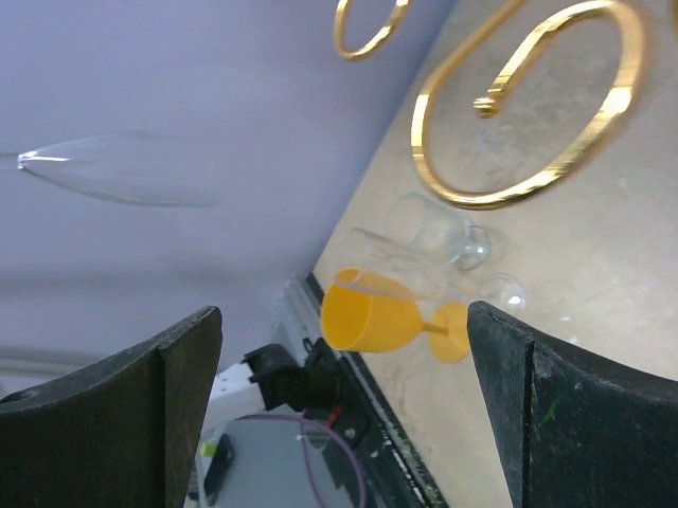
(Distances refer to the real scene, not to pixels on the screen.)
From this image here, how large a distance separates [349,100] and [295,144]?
0.411 ft

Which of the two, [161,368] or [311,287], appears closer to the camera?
[161,368]

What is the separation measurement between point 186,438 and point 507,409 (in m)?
0.089

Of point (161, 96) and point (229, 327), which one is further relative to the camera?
point (229, 327)

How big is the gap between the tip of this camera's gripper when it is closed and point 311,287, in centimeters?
68.8

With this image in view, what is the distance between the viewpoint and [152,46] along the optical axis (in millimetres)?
594

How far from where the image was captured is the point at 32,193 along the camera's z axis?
0.624m

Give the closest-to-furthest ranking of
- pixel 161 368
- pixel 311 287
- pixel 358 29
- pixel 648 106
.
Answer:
pixel 161 368, pixel 648 106, pixel 358 29, pixel 311 287

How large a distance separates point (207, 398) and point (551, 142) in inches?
18.39

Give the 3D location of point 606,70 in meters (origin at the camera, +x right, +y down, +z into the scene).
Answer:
(0.274, -0.199, 0.432)

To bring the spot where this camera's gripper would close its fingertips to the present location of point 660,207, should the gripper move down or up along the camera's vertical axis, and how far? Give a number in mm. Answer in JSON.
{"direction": "up", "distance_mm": 61}

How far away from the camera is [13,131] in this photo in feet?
1.910

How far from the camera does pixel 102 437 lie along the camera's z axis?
3.00 inches

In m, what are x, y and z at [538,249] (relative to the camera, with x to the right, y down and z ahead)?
(0.208, -0.011, 0.446)

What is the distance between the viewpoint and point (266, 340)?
931 millimetres

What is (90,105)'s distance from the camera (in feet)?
1.972

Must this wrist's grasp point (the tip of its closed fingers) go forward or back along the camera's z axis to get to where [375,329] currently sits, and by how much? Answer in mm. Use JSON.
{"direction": "forward", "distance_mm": 249}

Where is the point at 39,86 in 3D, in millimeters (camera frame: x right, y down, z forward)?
(-425, -241, 570)

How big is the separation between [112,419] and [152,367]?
1.7 cm

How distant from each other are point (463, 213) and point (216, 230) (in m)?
0.451

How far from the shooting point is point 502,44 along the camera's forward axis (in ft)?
1.851

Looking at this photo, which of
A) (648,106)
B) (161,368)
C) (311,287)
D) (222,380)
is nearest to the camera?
(161,368)

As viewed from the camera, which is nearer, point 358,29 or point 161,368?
point 161,368

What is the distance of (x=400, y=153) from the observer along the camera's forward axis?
69.5 cm

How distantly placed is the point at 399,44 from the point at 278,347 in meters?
0.558

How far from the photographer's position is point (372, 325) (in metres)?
0.394

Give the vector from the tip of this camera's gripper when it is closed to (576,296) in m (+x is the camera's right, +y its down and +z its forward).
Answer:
(0.225, 0.020, 0.250)
